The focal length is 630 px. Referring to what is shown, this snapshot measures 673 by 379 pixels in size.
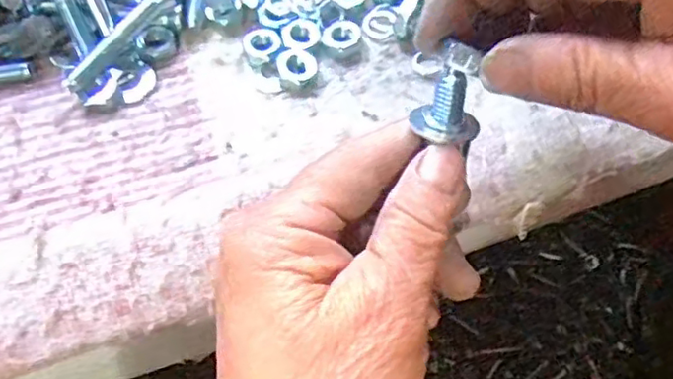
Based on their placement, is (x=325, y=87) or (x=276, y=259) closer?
(x=276, y=259)

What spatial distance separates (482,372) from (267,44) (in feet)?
1.39

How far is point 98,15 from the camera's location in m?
0.26

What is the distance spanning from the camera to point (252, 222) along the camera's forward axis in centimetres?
16.7

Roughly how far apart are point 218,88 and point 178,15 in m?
0.04

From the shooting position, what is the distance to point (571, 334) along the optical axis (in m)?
0.65

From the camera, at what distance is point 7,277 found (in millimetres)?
215

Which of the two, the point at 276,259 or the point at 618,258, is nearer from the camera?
the point at 276,259

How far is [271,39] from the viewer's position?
271mm

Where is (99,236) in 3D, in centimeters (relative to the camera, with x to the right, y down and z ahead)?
(-8.4, 1.7, 22.3)

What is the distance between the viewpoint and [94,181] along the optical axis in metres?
0.24

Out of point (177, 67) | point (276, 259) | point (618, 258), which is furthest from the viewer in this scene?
point (618, 258)

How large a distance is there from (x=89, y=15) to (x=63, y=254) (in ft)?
0.34

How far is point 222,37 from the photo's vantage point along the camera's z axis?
282 millimetres

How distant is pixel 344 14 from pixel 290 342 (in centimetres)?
17.1

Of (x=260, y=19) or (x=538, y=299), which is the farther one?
(x=538, y=299)

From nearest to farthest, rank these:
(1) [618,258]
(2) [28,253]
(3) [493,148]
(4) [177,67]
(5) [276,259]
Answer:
(5) [276,259]
(2) [28,253]
(3) [493,148]
(4) [177,67]
(1) [618,258]

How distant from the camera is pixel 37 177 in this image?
0.24 metres

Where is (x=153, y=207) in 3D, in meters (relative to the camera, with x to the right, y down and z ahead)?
(-0.067, 0.007, 0.230)

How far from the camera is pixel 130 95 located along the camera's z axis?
0.27 m

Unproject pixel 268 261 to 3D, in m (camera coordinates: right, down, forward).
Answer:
(-0.017, 0.018, 0.161)

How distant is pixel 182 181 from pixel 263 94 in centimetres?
5.3
